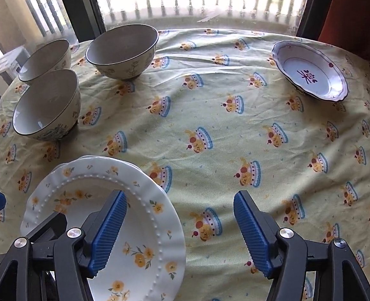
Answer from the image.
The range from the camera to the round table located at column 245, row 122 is 28 cm.
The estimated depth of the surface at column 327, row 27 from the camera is 39 cm.
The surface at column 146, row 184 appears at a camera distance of 20 cm.
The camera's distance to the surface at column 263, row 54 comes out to 36 cm.
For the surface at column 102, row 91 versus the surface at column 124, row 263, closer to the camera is the surface at column 124, row 263.
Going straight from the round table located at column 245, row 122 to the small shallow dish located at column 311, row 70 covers 23 cm.
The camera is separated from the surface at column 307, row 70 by 33 cm.
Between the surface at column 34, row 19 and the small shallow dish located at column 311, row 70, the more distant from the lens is the surface at column 34, row 19.
